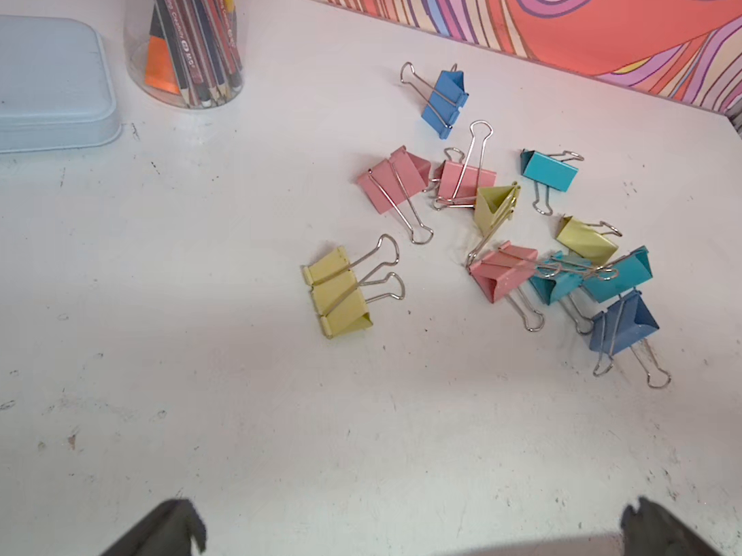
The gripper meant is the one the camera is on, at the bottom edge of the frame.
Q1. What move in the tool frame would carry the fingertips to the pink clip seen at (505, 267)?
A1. 8.1 cm right, 7.6 cm down, 26.5 cm forward.

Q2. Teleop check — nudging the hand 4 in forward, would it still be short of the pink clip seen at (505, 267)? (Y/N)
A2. Y.

